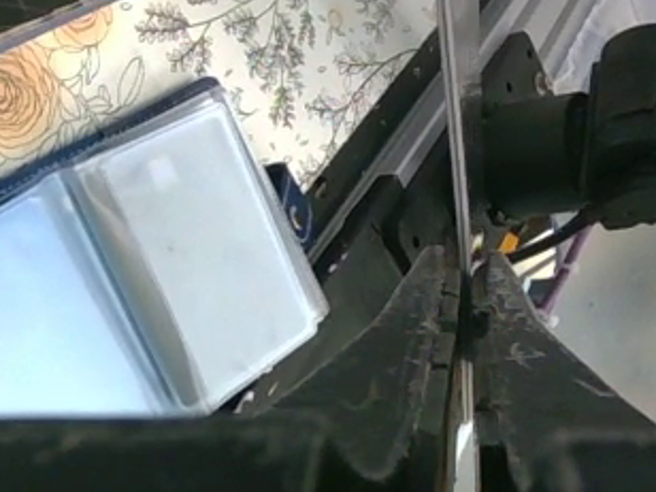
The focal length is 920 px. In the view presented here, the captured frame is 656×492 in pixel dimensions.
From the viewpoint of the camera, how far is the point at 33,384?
286 mm

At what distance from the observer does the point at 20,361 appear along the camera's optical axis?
0.930 feet

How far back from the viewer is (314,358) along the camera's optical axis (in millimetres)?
390

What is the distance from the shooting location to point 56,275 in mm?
294

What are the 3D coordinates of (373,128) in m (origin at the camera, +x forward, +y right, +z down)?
(0.441, 0.023, -0.057)

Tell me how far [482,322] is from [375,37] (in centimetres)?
35.4

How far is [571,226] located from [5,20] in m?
0.263

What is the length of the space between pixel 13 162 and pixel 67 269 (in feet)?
0.119

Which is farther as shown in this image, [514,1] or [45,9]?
[514,1]

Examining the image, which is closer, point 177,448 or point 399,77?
point 177,448

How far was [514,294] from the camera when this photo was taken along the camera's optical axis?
0.388ft

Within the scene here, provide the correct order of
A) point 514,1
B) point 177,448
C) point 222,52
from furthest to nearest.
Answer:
point 514,1, point 222,52, point 177,448

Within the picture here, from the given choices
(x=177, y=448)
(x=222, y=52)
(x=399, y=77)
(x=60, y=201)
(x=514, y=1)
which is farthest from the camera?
(x=514, y=1)

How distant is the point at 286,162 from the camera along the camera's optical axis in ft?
1.274

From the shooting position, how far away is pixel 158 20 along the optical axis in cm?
34.3

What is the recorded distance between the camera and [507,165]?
465 millimetres

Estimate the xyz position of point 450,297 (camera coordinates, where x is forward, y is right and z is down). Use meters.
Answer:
(0.118, 0.016, 0.006)

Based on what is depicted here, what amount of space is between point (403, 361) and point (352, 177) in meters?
0.331

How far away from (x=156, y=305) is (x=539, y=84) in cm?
32.7

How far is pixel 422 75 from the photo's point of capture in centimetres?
47.7

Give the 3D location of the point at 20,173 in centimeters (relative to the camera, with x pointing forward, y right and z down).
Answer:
(29.4, -9.1, -2.3)

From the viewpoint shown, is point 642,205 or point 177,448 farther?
point 642,205

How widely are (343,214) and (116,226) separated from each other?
0.134 meters
